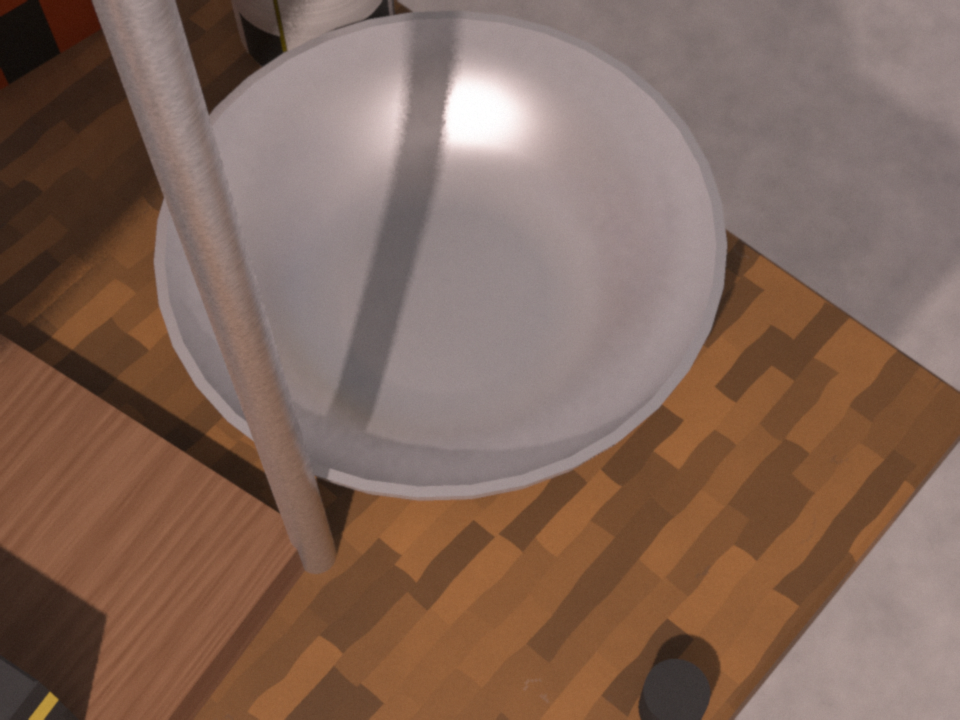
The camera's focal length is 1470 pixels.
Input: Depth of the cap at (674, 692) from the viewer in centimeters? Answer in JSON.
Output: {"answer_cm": 37.7}
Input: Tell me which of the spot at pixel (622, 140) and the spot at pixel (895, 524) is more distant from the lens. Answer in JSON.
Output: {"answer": "spot at pixel (895, 524)"}
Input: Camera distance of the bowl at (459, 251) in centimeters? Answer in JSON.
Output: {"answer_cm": 45.5}
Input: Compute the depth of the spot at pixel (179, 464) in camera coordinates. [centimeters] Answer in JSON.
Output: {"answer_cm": 40.9}
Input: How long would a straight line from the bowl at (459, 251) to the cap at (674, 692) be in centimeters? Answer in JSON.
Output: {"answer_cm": 15.3}
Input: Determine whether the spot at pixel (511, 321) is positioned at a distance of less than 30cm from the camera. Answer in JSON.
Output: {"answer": false}
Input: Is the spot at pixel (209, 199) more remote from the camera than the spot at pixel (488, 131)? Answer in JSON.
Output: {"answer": false}
